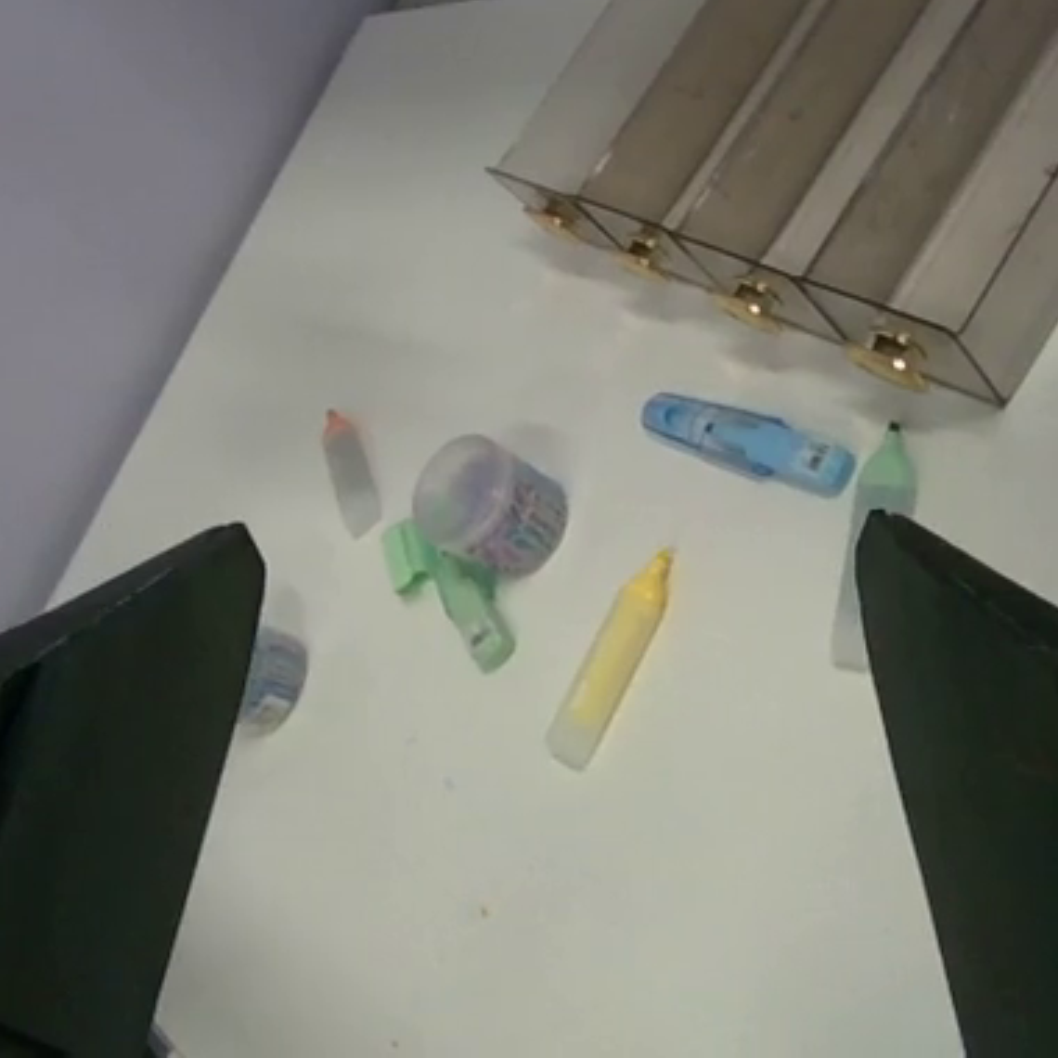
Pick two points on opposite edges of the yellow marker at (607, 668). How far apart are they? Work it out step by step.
Physical size ≈ 10.6 cm
Endpoints: (561, 761), (667, 550)
Size in the image = √((667 - 561)² + (761 - 550)²) = 236 px
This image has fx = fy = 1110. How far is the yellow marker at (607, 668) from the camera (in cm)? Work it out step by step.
Distance from the camera = focal length · physical size / size in the image = 1110 · 10.6 / 236 = 49.9 cm
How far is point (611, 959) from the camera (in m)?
0.440
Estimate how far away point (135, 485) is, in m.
0.833
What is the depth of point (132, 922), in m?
0.108
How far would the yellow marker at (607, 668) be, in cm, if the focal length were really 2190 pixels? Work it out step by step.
Distance from the camera = focal length · physical size / size in the image = 2190 · 10.6 / 236 = 98.4 cm
